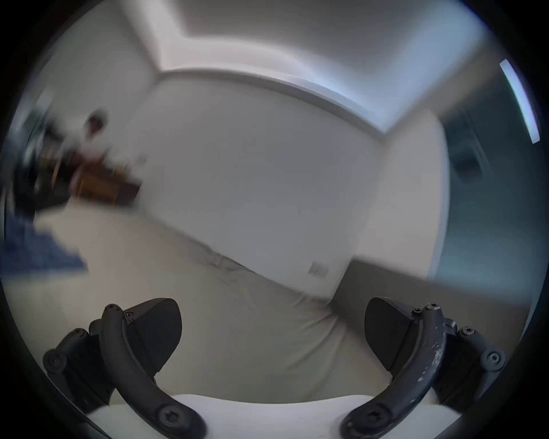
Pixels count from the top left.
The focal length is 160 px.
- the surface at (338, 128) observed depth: 1522mm.
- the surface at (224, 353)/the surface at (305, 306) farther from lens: The surface at (305, 306).
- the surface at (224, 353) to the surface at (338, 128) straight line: 2014mm.
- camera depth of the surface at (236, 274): 1089mm.
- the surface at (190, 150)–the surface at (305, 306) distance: 1728mm.
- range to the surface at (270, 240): 1388mm.
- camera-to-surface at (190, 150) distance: 1394mm.
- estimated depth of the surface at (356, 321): 891mm.
